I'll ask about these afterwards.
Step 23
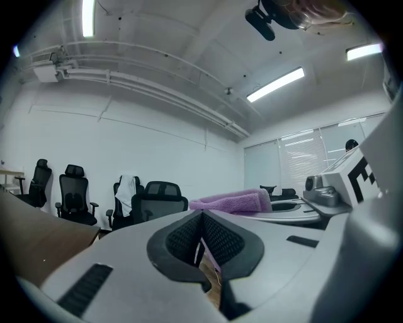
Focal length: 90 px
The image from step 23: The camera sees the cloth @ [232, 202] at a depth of 0.11m.
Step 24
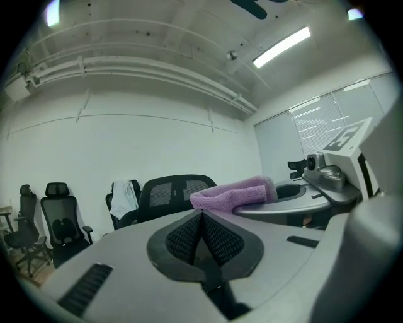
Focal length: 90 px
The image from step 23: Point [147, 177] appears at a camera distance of 1.63m.
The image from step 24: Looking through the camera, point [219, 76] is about 1.87m away.
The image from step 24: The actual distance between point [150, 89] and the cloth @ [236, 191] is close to 2.22m.
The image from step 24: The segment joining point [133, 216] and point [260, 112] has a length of 3.19m.
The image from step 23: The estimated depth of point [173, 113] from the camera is 2.14m.
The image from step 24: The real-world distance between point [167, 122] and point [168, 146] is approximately 0.43m.
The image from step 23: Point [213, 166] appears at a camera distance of 2.53m.
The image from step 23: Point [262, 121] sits 2.52m from the camera.
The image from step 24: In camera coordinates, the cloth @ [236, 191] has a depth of 0.11m.
